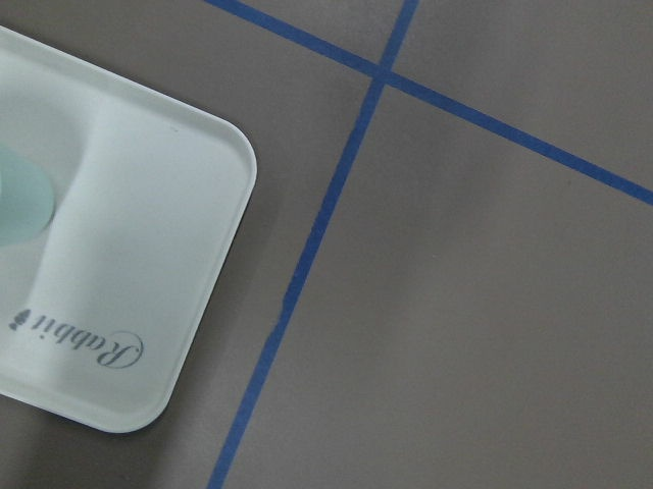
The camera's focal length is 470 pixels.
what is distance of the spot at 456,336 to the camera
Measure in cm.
Approximately 35.3 cm.
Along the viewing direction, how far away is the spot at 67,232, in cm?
It's 32.5 cm away.
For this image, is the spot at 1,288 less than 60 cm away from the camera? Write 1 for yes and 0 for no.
1
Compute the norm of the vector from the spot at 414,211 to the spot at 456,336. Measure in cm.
9.9 cm
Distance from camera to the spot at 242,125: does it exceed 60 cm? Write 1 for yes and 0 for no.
0
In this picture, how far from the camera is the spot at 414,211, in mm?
About 350 mm from the camera.
